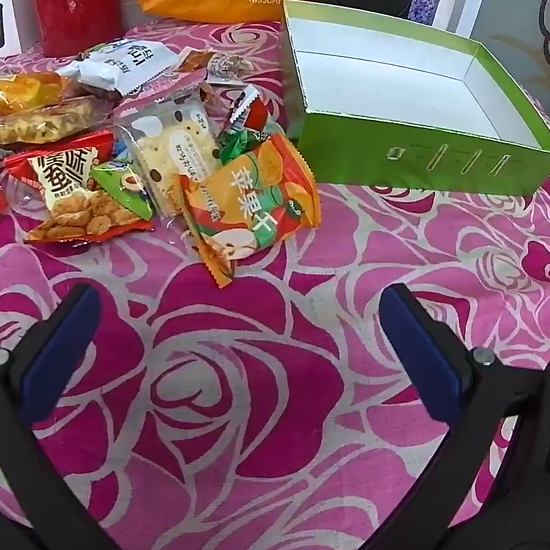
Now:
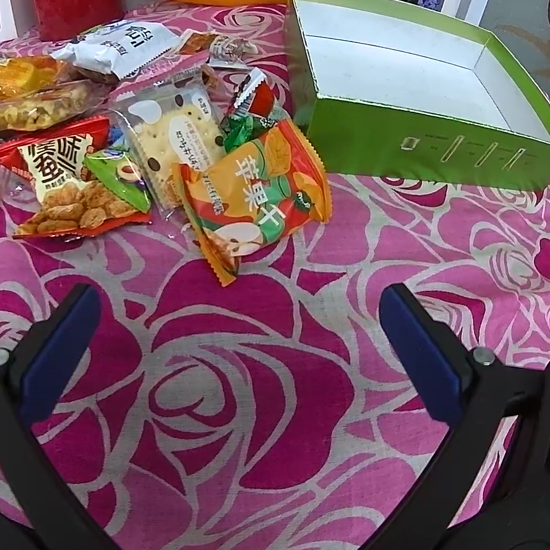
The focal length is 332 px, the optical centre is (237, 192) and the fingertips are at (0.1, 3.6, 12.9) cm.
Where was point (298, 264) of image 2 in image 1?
[290, 267]
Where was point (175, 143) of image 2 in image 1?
[175, 155]
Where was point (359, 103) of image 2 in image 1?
[345, 117]
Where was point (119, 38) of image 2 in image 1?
[121, 56]
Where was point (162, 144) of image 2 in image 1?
[163, 156]
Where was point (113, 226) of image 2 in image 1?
[118, 232]
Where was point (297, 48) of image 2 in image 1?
[289, 64]
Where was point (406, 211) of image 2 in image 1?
[394, 217]
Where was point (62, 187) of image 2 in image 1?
[70, 196]
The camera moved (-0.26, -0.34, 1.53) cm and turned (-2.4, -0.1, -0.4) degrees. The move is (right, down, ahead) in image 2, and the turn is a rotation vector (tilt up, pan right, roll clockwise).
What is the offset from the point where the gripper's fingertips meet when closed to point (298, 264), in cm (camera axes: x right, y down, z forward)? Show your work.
Match in image 1: (290, 267)
Lens distortion: small
Corrected for the turn = (290, 267) rotated by (2.4, 0.1, 0.4) degrees = (290, 253)
Disparity in y = 253 - 264 = -11 px
Pixels from centre = 253 - 192 = 61 px
Depth = (focal length × move down - pixels from centre × move ahead) / disparity = (332 × (-0.34) - 61 × 1.53) / (-11) = (-112.88 - 93.33) / (-11) = -206.21 / (-11) = 18.7 cm
Right of the camera ≈ 3.5 cm
Down from the camera ≈ 4.2 cm
Offset = (right, down, depth) - fingertips = (3.5, 4.2, 18.7) - (0.1, 3.6, 12.9) = (3.4, 0.6, 5.8) cm
Between the fingers? no
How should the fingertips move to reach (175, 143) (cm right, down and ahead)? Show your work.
Match in image 1: (175, 155)
Lens distortion: small
Corrected for the turn = (175, 155) rotated by (2.4, 0.1, 0.4) degrees = (176, 140)
Disparity in y = 140 - 143 = -3 px, too small to triangulate
Depth ≈ 19.6 cm
Right of the camera = (x - centre x) × depth / focal length = (175 - 237) × 19.6 / 332 = -3.7 cm
Down from the camera = (y - centre y) × depth / focal length = (143 - 192) × 19.6 / 332 = -2.9 cm
Offset = (right, down, depth) - fingertips = (-3.7, -2.9, 19.6) - (0.1, 3.6, 12.9) = (-3.8, -6.5, 6.7) cm
Between the fingers? no
